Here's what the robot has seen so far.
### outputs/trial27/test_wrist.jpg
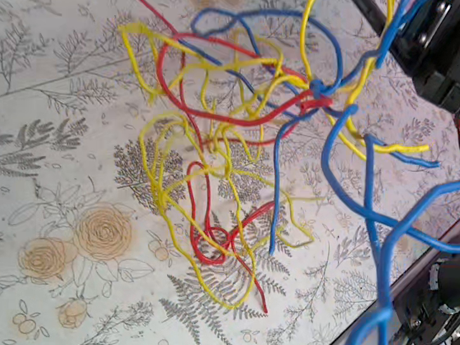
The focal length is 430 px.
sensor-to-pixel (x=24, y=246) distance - 12.7 in.
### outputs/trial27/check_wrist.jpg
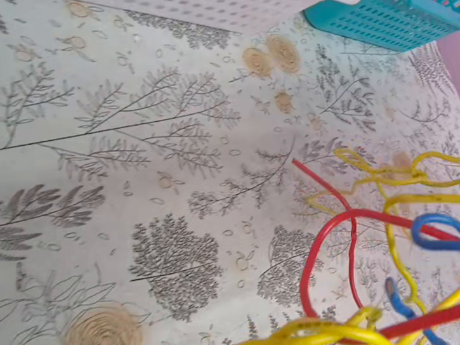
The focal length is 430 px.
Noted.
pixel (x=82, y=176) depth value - 10.9 in.
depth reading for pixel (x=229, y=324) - 11.1 in.
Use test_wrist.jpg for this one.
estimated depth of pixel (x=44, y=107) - 14.2 in.
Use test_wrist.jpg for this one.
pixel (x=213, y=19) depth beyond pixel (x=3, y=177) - 5.5 in.
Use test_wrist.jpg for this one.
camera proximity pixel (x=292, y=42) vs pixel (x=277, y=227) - Pixel (x=277, y=227).
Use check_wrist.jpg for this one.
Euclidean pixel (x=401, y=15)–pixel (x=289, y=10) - 6.6 in.
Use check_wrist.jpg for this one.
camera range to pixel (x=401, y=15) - 17.5 in.
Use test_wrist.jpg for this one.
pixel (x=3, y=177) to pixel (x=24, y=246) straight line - 1.8 in.
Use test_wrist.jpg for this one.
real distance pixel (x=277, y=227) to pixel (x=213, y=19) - 8.3 in.
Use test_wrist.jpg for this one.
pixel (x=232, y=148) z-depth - 16.9 in.
